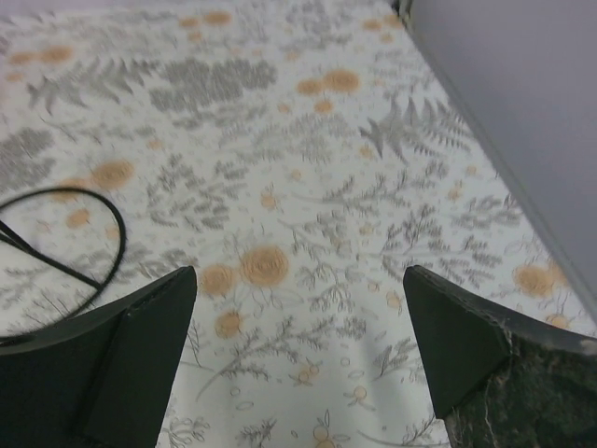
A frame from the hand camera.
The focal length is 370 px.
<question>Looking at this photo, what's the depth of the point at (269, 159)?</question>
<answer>37.1 centimetres</answer>
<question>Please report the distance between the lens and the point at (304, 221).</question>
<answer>32.9 centimetres</answer>
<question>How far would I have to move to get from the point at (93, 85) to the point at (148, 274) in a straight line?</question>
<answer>27.6 centimetres</answer>
